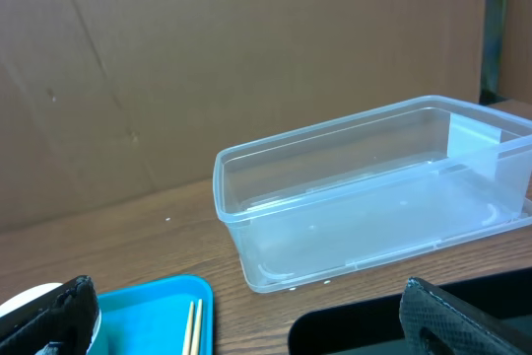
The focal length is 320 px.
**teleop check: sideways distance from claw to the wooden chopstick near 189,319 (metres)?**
0.060 meters to the left to line up with the wooden chopstick near 189,319.

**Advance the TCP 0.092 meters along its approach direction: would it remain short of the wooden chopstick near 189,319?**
yes

